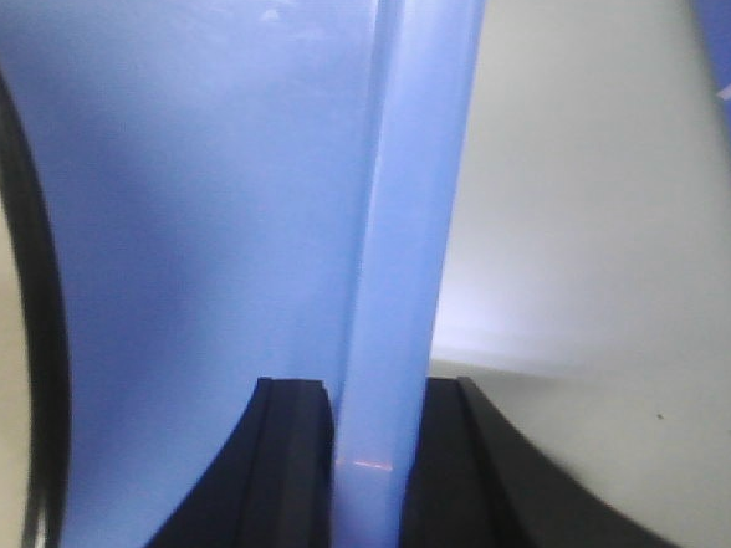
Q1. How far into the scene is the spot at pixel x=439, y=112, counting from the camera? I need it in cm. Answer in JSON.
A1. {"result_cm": 11}

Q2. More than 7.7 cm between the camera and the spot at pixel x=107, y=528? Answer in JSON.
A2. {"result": true}

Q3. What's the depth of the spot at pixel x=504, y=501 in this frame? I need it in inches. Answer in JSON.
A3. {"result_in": 3}

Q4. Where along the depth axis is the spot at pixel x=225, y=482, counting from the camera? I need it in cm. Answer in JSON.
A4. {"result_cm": 8}

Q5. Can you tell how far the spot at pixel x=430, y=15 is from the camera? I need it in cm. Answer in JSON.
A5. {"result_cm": 12}

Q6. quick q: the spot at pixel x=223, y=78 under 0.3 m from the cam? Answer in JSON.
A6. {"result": true}

